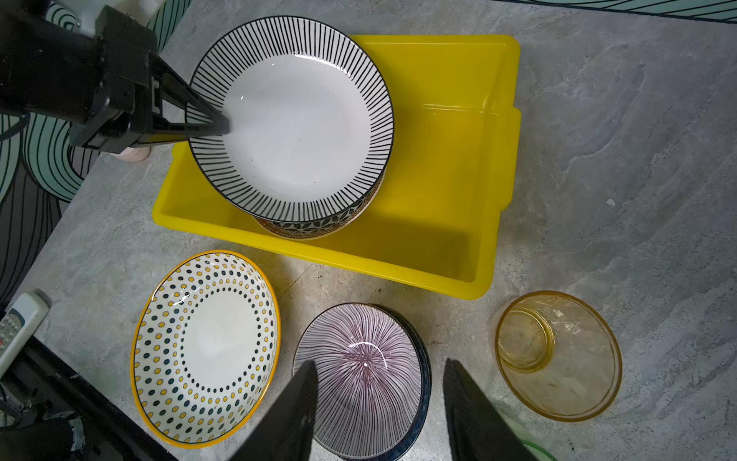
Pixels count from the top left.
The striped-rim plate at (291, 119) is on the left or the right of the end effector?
left
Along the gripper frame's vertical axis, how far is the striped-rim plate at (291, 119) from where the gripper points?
up by 5.7 cm
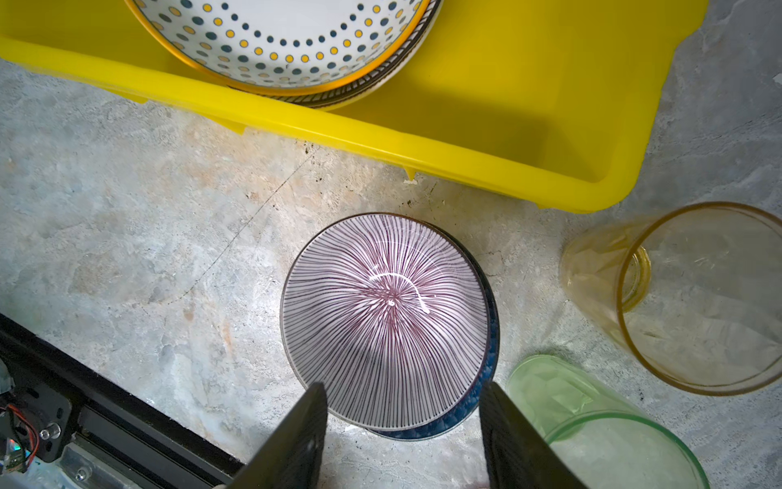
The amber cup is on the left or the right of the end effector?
right
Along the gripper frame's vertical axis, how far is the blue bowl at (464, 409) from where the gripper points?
down by 5.3 cm
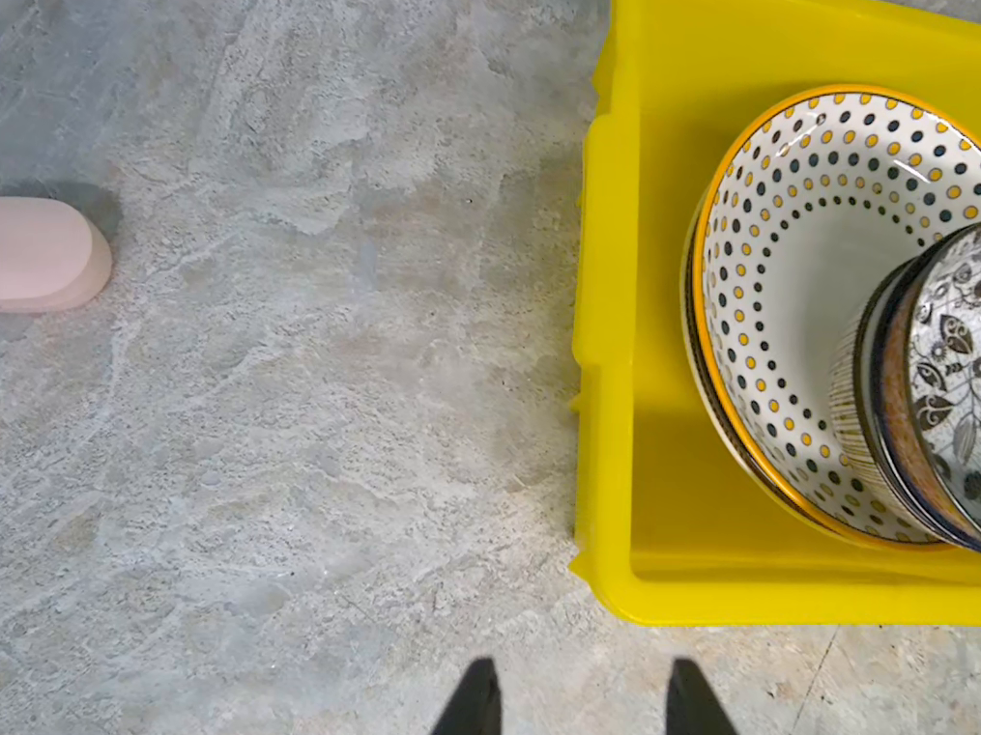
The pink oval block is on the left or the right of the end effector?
left
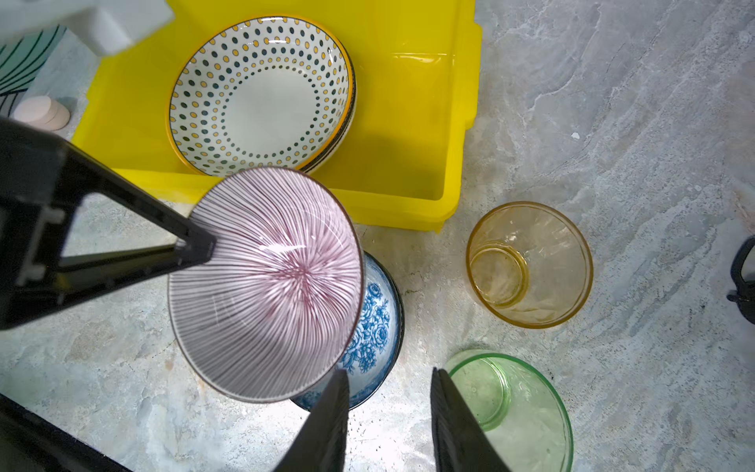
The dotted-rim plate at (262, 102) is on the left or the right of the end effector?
left
